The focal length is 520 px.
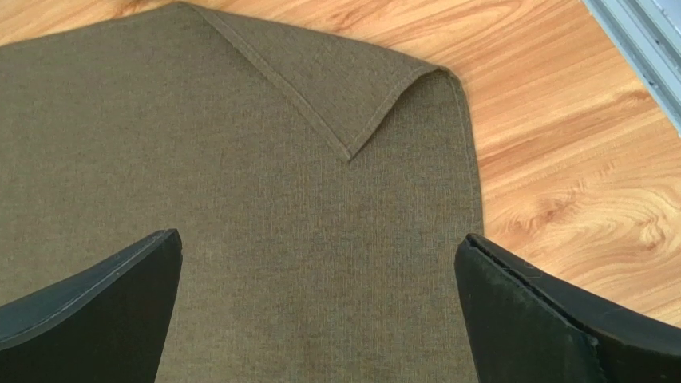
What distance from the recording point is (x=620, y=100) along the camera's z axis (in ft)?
1.22

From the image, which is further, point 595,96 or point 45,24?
point 45,24

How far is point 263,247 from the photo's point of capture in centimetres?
39.9

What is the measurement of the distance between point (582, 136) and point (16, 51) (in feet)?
1.79

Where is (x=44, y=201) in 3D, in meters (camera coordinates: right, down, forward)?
(-0.272, 0.009, 0.458)

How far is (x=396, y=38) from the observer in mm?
427

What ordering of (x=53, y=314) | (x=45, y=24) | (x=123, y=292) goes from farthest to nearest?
(x=45, y=24) → (x=123, y=292) → (x=53, y=314)

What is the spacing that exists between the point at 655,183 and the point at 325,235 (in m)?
0.23

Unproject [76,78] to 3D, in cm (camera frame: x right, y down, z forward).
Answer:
(-26.0, -11.1, 49.1)

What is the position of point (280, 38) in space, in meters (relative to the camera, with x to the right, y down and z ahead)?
(-0.053, -0.135, 0.449)

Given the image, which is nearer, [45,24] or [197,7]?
[197,7]

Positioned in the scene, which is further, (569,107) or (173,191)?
(173,191)

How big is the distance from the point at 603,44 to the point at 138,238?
396 millimetres

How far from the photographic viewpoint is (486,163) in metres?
0.38

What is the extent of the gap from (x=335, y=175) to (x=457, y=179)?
0.301 ft

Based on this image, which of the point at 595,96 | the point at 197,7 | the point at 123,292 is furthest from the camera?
the point at 197,7

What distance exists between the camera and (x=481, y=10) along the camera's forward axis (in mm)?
417

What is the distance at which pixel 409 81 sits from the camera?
0.41 metres

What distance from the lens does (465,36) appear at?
413 millimetres

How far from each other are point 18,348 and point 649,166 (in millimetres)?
385

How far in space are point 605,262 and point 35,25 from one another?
57.5 cm

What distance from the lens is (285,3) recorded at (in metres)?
0.46

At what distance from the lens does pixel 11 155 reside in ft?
1.58
